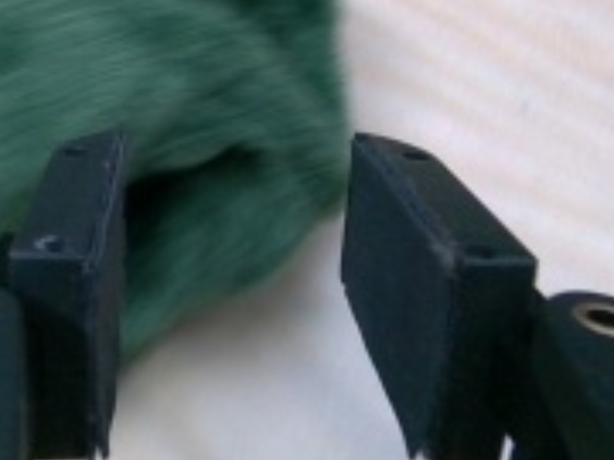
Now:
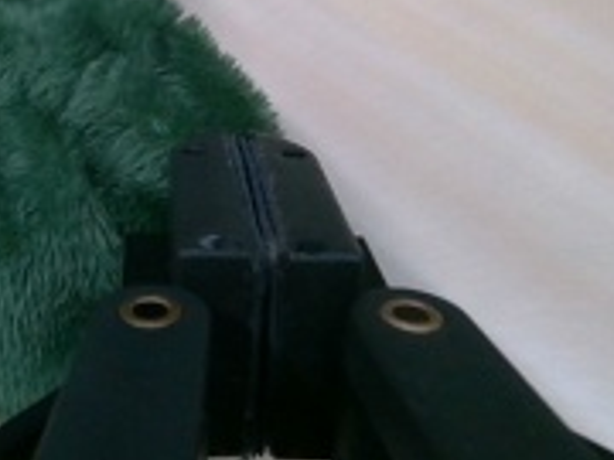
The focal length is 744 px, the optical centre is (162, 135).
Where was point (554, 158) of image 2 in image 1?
out of view
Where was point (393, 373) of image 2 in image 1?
on the gripper
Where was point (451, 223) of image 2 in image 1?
out of view
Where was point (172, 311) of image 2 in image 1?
on the gripper
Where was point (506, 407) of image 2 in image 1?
on the gripper
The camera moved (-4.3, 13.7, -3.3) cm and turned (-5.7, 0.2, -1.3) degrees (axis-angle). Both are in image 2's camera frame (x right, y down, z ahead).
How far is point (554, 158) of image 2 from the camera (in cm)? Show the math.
In image 1: out of view, so can't triangulate
Depth ~ 16.0 cm
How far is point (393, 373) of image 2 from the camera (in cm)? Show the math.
In image 1: it moves with the camera, so can't triangulate
Depth ~ 6.5 cm
